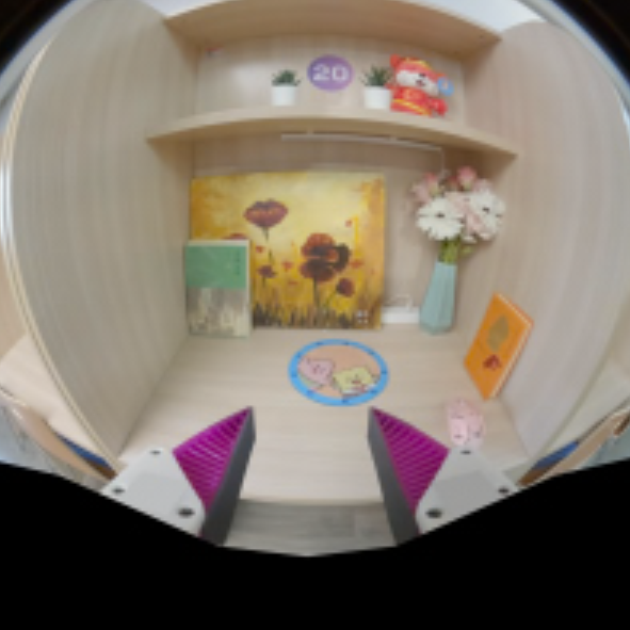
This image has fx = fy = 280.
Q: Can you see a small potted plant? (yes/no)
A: yes
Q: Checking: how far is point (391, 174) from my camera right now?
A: 641 millimeters
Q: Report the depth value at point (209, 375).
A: 573 millimeters
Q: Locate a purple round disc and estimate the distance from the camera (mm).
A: (334, 75), 504 millimeters
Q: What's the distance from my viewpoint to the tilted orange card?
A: 476 millimeters
